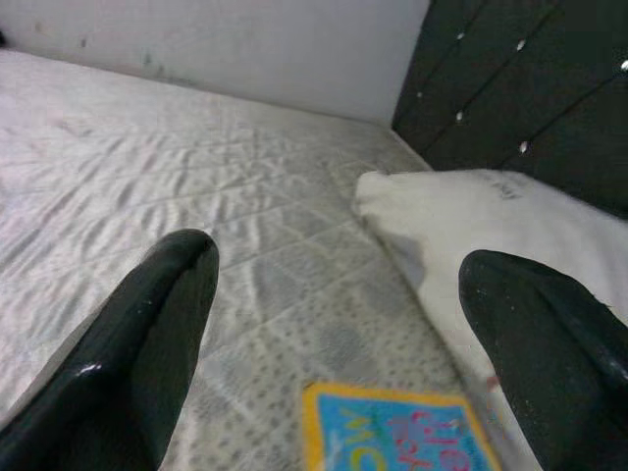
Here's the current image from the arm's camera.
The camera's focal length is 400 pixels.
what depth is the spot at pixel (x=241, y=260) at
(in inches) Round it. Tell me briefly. Close to 22 inches.
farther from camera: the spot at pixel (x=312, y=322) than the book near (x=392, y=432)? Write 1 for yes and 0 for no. 1
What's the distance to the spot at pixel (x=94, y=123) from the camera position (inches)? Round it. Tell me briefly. 34 inches or so.
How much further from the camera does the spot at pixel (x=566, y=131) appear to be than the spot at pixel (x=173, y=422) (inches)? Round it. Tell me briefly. The spot at pixel (x=566, y=131) sits 25 inches further back.
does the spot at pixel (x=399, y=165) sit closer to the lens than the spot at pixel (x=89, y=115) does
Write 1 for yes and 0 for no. 0
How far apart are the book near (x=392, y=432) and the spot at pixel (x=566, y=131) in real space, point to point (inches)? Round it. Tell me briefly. Best guess: 24 inches.
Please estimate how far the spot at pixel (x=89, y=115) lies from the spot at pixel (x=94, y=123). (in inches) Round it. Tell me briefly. About 2 inches.
